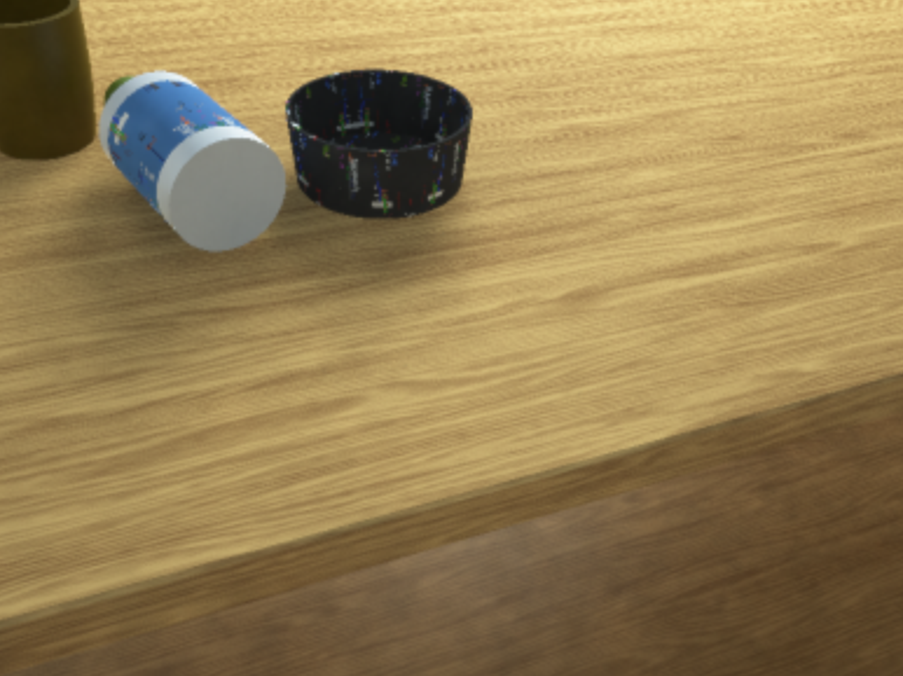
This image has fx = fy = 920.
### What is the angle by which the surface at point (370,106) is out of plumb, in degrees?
Approx. 5°.

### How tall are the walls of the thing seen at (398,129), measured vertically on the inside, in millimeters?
Approx. 42 mm.

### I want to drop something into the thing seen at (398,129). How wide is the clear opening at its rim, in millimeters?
Approx. 106 mm.

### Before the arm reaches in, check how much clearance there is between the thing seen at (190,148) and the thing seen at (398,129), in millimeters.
Approx. 23 mm.

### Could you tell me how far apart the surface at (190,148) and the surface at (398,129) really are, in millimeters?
Approx. 179 mm.

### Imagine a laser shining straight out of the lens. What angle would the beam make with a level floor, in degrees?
Approx. 40°.

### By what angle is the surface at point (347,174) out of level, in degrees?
Approx. 85°.

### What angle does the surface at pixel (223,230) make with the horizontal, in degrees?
Approx. 90°.

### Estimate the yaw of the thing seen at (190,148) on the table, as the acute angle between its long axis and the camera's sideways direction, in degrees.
Approx. 53°.

